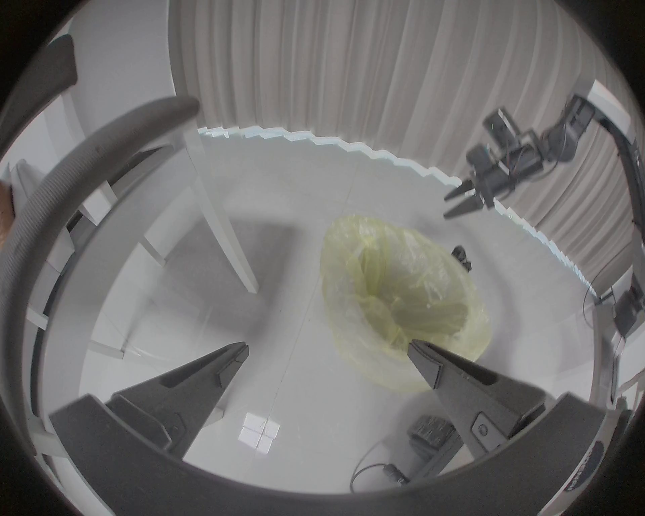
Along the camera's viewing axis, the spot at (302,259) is 21.3 in out.
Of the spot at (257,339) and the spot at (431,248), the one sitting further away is the spot at (257,339).
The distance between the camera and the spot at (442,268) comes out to 11.2 in.
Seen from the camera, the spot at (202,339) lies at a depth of 14.7 in.
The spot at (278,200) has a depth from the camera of 27.2 in.
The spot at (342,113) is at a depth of 37.6 in.
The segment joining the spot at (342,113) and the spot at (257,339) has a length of 52.2 in.
